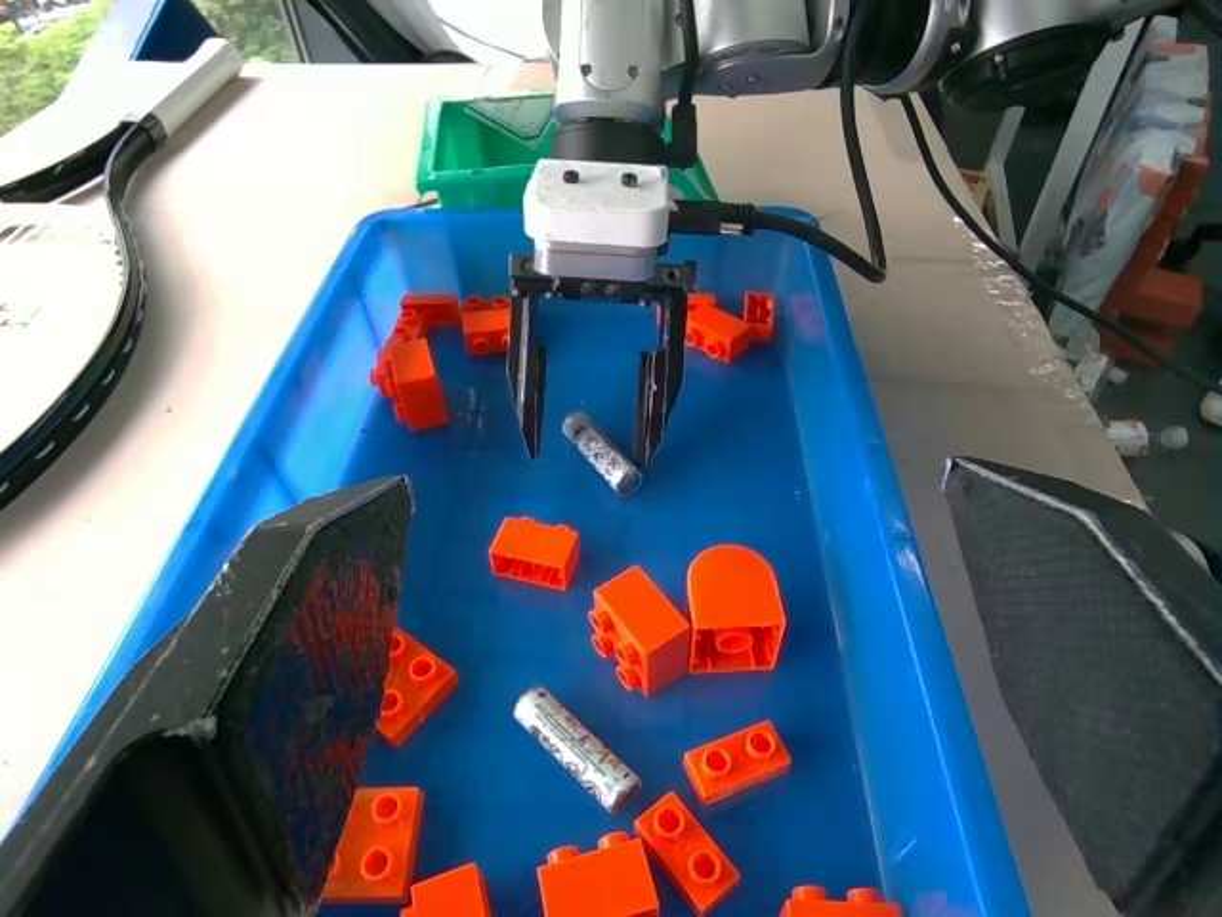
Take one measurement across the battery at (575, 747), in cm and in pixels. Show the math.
Real span ≈ 4.4 cm
Opposite edges: (523, 695), (627, 799)
Span in the image = √((627 - 523)² + (799 - 695)²) = 147 px
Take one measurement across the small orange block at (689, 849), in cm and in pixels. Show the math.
Real span ≈ 1.5 cm
Opposite edges: (665, 870), (708, 835)
Span in the image = √((708 - 665)² + (870 - 835)²) = 55 px
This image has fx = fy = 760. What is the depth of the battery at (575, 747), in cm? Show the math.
Depth = focal length × real span / span in the image = 760 × 4.4 / 147 = 22.7 cm
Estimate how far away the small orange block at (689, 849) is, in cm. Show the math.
Depth = focal length × real span / span in the image = 760 × 1.5 / 55 = 20.7 cm
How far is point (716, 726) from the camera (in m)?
0.239
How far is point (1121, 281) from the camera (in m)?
1.186
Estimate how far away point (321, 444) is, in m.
0.312
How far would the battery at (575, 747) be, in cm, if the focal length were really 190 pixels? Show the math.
Depth = focal length × real span / span in the image = 190 × 4.4 / 147 = 5.7 cm
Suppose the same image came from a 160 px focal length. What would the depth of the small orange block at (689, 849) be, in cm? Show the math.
Depth = focal length × real span / span in the image = 160 × 1.5 / 55 = 4.4 cm
